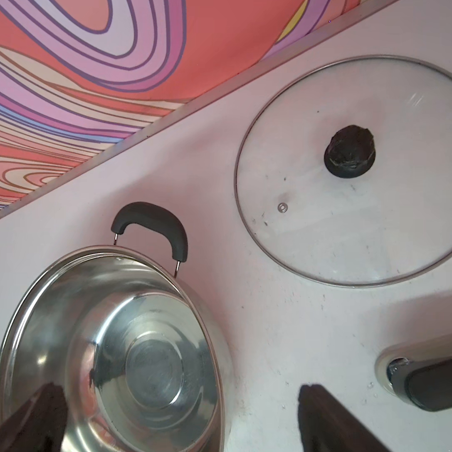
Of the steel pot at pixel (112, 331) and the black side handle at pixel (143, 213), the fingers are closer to the black side handle.
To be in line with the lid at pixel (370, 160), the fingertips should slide 18 centimeters to the right.
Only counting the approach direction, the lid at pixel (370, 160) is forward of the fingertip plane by 22 centimeters.
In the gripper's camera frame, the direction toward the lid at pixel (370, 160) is up.
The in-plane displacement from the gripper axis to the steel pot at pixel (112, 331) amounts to 11 centimeters to the left and 19 centimeters down.
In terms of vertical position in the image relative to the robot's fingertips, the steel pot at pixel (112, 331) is further up.
